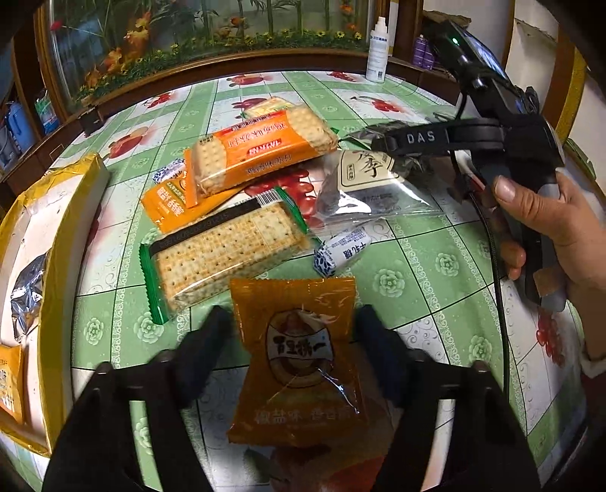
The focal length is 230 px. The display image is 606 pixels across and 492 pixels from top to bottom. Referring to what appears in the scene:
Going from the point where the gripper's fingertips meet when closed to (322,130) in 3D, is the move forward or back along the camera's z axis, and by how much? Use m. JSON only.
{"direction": "forward", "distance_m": 0.026}

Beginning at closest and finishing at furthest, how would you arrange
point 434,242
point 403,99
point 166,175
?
point 434,242 → point 166,175 → point 403,99

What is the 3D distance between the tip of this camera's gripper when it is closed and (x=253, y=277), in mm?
28

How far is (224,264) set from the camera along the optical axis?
121 mm

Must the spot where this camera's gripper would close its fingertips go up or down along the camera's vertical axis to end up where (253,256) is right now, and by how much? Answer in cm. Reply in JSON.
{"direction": "up", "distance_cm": 3.0}

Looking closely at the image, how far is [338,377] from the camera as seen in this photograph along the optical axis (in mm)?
91

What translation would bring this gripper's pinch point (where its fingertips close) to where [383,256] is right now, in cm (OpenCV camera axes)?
(6.0, -2.9, 1.3)

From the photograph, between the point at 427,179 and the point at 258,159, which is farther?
the point at 427,179

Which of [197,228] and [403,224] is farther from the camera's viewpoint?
[403,224]

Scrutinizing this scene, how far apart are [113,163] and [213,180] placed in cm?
20.7

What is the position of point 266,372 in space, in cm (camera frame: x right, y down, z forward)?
(-1.1, 5.3, 9.0)

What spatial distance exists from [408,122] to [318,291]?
31.0 centimetres

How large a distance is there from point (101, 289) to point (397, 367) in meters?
0.19

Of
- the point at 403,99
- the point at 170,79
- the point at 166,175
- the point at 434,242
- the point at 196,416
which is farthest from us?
the point at 170,79

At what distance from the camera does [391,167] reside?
13.3 cm

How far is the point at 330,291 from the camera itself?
106 millimetres

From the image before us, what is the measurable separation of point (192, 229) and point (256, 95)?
1.022 ft

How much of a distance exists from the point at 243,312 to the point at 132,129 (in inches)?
15.36

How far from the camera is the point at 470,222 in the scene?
0.16 m

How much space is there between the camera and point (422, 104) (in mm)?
330

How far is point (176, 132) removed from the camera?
0.836ft

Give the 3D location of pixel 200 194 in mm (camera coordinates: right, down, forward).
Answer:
(-66, -39, 159)

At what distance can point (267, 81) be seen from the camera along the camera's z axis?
37.3 cm

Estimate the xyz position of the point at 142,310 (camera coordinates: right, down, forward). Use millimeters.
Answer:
(-94, 39, 122)

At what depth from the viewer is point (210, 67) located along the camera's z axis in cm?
80.5

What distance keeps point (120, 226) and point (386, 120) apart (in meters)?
0.34

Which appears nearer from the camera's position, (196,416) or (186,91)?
(196,416)
